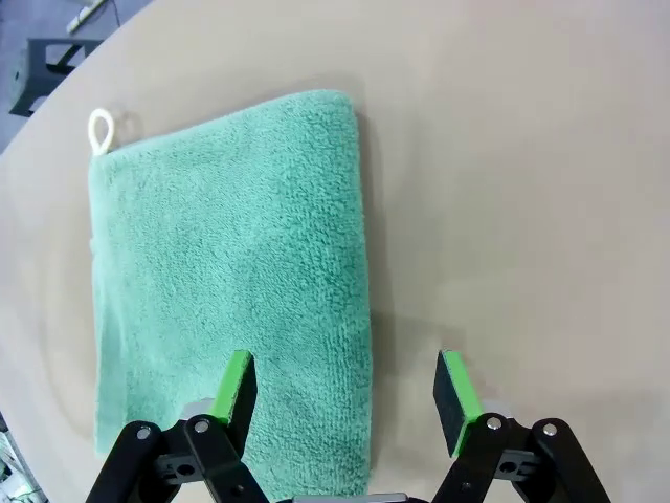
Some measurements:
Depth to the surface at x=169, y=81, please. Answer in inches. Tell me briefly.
6.9 in, roughly.
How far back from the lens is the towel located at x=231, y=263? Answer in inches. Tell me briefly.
The depth is 6.6 in.
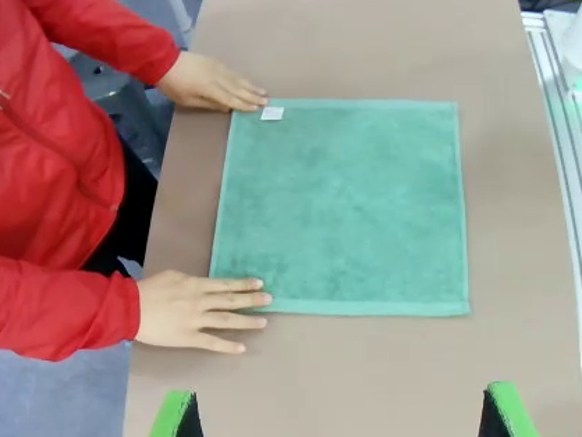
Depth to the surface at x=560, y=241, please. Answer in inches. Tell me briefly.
24.9 in, roughly.
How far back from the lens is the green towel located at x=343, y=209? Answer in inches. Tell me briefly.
The depth is 27.4 in.
